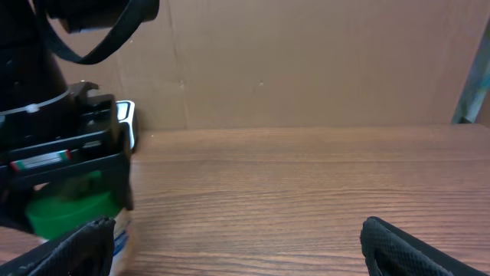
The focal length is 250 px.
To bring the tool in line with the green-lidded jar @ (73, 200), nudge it left.
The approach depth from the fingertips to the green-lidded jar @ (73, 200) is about 7.8 cm.
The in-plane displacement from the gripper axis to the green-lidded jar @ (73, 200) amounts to 12.9 cm left and 5.1 cm down.
